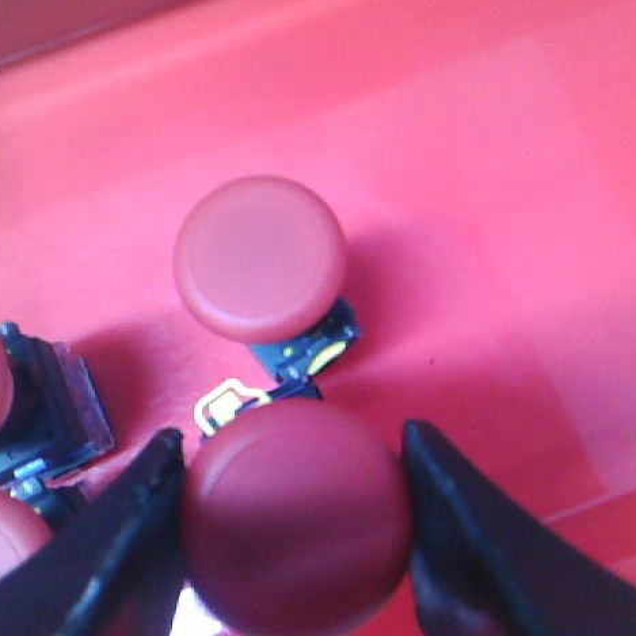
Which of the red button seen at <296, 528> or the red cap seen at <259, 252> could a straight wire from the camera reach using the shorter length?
the red button

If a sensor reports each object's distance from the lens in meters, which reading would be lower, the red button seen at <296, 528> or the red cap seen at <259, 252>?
the red button

